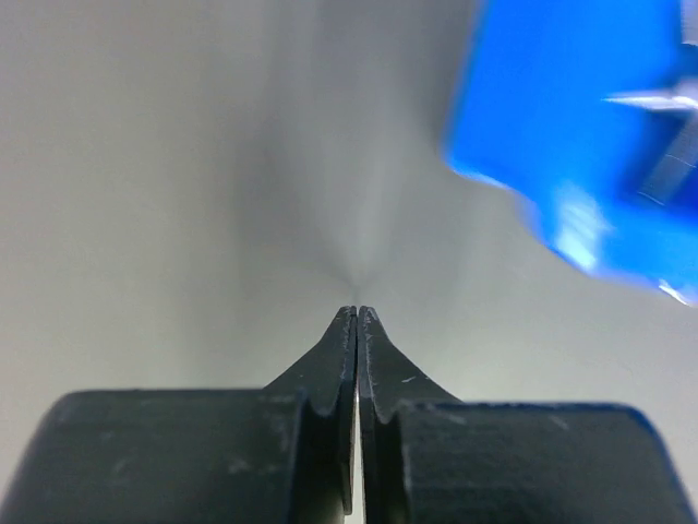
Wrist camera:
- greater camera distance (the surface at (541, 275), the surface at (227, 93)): surface at (541, 275)
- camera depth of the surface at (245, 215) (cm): 14.8
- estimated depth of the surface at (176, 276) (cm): 15.5
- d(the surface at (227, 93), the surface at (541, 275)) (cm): 12.6
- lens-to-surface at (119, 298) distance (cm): 15.8
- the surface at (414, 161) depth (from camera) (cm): 14.3
